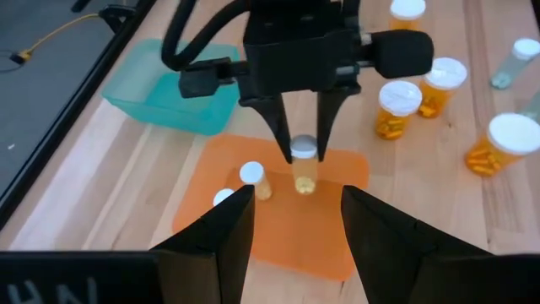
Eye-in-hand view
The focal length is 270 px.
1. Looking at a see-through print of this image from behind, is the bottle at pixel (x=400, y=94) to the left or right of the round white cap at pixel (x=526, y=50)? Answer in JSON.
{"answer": "right"}
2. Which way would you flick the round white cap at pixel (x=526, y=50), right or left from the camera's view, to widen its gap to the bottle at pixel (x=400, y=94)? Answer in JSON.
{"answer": "right"}
